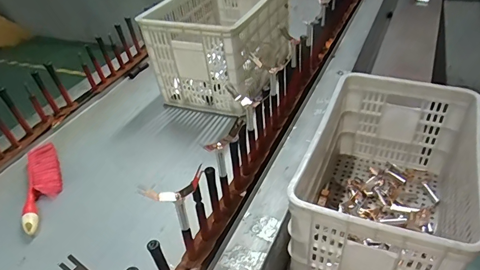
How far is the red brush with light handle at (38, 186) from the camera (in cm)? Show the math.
Edges: (42, 145), (34, 235)
Physical span ≈ 22.0 cm
Apparent span = √((42 - 34)² + (235 - 145)²) = 90 px
Focal length ≈ 360 px
Depth = focal length · physical span / apparent span = 360 · 22.0 / 90 = 88.0 cm
